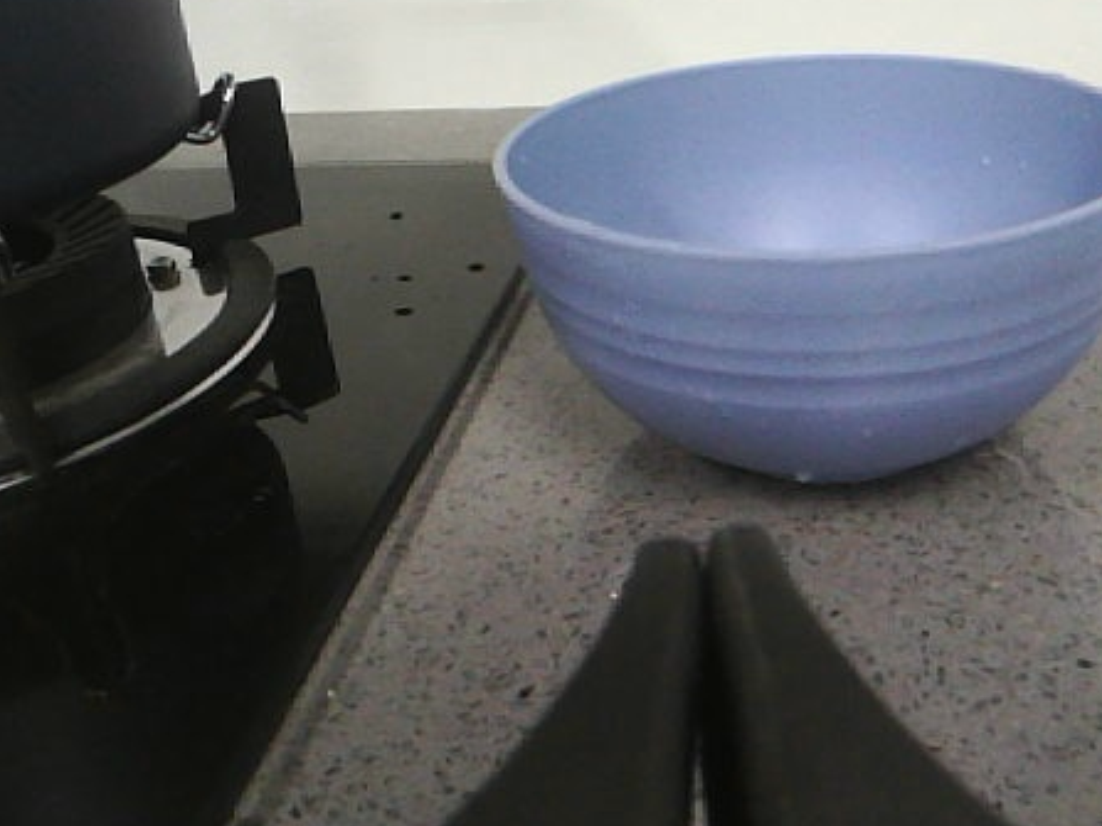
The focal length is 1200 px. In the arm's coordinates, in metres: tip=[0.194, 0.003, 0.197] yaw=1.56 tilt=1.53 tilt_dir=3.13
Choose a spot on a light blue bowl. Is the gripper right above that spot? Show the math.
Light blue bowl: at (827, 267)
Spot straight below the gripper: below the image
Gap right in the image ≈ 0.021 m
Gap up in the image ≈ 0.100 m
Image right, in the arm's axes = (cos(yaw), sin(yaw)) = (cos(1.56), sin(1.56)) = (0.011, 1.000)
Image up, in the arm's axes = (-sin(yaw), cos(yaw)) = (-1.000, 0.011)
Move = gap right × image right + gap up × image up = 0.021 × (0.011, 1.000) + 0.100 × (-1.000, 0.011) = (-0.100, 0.022) m
Target = tip + move = (0.194, 0.003) + (-0.100, 0.022) = (0.094, 0.025) m
Distance to move = √((-0.100)² + 0.022²) = 0.102 m
Lined up (within 0.02 m)? 0.102 ≥ 0.02, so no
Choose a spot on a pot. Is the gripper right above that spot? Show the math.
Pot: at (53, 65)
Spot straight below the gripper: below the image
Gap right in the image ≈ -0.144 m
Gap up in the image ≈ 0.179 m
Image right, in the arm's axes = (cos(yaw), sin(yaw)) = (cos(1.56), sin(1.56)) = (0.011, 1.000)
Image up, in the arm's axes = (-sin(yaw), cos(yaw)) = (-1.000, 0.011)
Move = gap right × image right + gap up × image up = -0.144 × (0.011, 1.000) + 0.179 × (-1.000, 0.011) = (-0.181, -0.142) m
Target = tip + move = (0.194, 0.003) + (-0.181, -0.142) = (0.013, -0.139) m
Distance to move = √((-0.181)² + (-0.142)²) = 0.230 m
Lined up (within 0.02 m)? 0.230 ≥ 0.02, so no
